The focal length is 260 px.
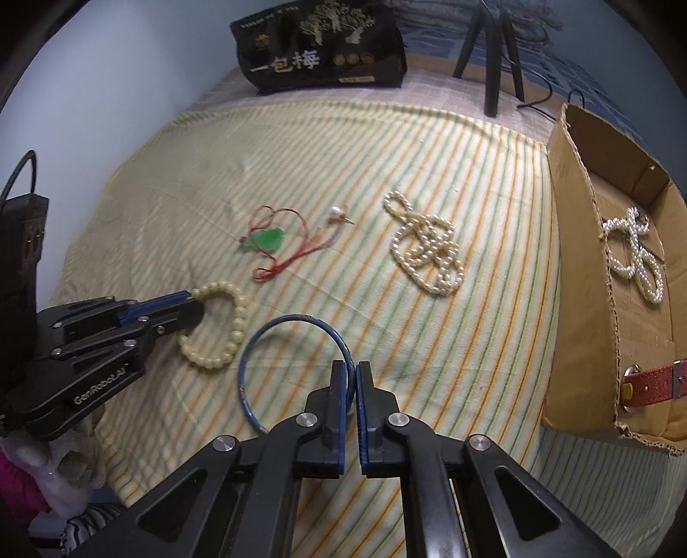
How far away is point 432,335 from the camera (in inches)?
5.30

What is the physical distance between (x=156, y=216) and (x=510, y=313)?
12.83 inches

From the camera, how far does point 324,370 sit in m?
0.137

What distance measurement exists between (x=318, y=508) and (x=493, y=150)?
0.963 ft

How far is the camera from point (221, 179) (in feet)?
0.725

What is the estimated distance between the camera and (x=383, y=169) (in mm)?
188

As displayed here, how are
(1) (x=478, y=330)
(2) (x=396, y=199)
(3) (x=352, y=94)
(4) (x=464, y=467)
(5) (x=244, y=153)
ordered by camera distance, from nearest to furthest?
(4) (x=464, y=467) → (1) (x=478, y=330) → (2) (x=396, y=199) → (5) (x=244, y=153) → (3) (x=352, y=94)

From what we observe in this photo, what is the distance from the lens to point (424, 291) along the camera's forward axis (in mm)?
144

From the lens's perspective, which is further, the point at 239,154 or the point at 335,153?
the point at 239,154

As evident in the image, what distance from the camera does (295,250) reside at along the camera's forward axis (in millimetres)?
170

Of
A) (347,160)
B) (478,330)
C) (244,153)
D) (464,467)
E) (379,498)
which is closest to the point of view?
(464,467)

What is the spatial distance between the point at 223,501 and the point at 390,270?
0.453ft

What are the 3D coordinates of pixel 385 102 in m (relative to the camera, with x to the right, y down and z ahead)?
(0.043, -0.212, 0.226)

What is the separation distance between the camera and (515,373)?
0.117 meters

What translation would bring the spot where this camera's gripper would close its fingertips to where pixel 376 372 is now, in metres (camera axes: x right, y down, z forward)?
(0.015, 0.002, 0.004)

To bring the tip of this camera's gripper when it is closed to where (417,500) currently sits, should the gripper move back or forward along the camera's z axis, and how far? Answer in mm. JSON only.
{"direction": "back", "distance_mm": 83}

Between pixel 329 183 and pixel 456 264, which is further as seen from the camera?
pixel 329 183

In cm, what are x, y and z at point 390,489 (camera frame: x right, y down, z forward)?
(2.3, 9.7, 10.7)

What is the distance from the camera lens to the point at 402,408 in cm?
12.3

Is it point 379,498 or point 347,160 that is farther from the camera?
point 347,160

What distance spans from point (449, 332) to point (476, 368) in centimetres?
2.5

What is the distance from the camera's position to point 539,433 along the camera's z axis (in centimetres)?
10.1

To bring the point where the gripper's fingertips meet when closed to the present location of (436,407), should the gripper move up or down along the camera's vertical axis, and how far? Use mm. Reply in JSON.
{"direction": "down", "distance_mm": 19}

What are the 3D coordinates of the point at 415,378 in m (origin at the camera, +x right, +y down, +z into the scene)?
(0.036, 0.041, 0.128)

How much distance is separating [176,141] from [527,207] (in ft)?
1.473

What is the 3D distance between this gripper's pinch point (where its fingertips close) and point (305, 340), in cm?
3.1

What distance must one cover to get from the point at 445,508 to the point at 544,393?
110 mm
